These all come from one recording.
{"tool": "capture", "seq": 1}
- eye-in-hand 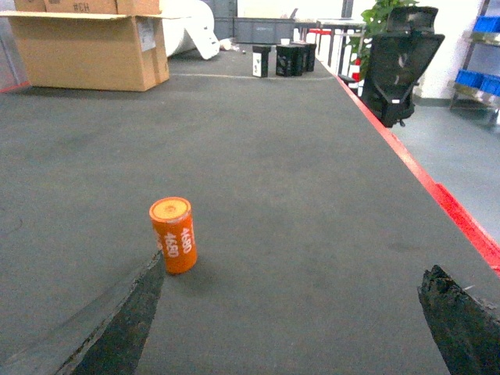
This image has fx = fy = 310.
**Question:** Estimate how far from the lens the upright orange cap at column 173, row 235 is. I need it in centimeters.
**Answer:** 34.4 centimeters

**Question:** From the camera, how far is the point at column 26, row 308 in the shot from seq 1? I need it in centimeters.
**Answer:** 33.2 centimeters

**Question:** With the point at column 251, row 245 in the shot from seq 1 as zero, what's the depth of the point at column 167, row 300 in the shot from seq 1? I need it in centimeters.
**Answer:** -7.9 centimeters

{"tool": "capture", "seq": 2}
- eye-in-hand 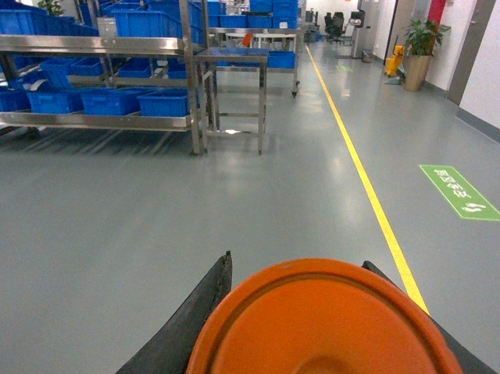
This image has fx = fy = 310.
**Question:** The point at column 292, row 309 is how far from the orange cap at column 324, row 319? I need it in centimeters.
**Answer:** 0.7 centimeters

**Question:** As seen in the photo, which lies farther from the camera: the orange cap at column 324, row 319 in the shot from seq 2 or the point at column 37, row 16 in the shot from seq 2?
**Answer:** The point at column 37, row 16 in the shot from seq 2

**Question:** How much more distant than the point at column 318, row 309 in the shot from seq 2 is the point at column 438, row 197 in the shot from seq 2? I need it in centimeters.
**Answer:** 202.7 centimeters

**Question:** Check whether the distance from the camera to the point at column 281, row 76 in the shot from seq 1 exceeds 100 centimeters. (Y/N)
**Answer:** Y

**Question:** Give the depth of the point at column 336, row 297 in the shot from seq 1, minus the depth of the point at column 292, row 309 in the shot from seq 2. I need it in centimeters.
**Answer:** 28.3 centimeters

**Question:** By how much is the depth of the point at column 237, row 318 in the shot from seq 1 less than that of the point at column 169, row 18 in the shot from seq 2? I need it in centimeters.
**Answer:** 183.0 centimeters

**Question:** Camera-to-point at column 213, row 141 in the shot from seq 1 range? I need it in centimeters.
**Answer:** 76.0 centimeters

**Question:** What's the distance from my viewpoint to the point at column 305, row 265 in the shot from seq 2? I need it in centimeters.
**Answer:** 7.2 centimeters

